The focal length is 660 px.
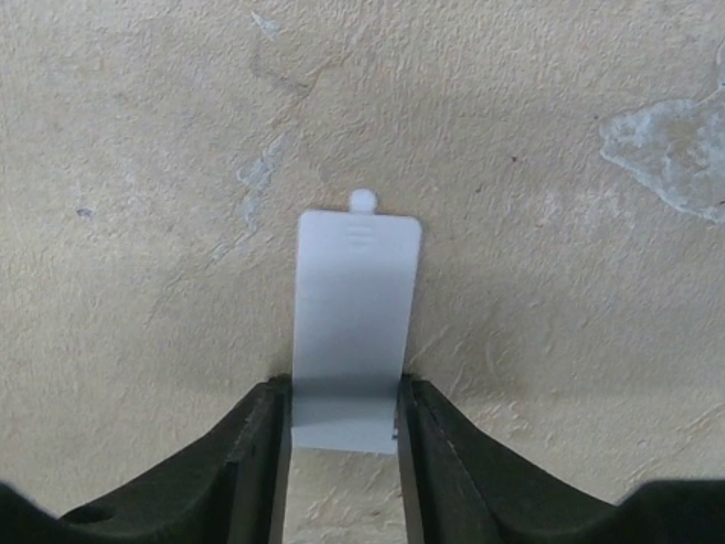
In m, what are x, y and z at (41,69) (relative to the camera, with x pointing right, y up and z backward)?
(-0.058, 0.036, -0.117)

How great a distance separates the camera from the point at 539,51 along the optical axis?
0.12 meters

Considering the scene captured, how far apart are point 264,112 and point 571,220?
6.3 cm

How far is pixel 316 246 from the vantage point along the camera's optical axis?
0.437 feet

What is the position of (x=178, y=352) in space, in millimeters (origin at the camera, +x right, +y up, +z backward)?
(-41, -18, -147)

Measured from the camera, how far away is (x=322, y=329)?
0.14 meters

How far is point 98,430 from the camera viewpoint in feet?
0.52

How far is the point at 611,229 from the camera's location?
0.13m

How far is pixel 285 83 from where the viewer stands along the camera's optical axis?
0.12 meters

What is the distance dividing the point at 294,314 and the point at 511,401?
0.178 feet

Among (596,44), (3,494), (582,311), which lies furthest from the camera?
(582,311)

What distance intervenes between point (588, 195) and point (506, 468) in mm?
61

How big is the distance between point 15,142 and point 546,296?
11.0 cm

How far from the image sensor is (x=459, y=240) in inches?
5.25

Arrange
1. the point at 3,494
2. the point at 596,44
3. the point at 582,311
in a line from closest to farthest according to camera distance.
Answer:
the point at 3,494
the point at 596,44
the point at 582,311

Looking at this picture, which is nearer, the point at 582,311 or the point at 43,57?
the point at 43,57

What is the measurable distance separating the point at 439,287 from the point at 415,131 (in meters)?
0.03

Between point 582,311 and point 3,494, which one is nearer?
point 3,494

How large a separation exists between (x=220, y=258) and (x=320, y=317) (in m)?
0.03

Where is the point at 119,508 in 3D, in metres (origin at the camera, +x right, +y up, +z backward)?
(-0.028, -0.027, -0.075)

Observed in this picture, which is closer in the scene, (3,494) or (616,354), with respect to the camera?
(3,494)

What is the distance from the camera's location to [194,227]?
132 mm

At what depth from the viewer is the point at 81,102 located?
120 millimetres
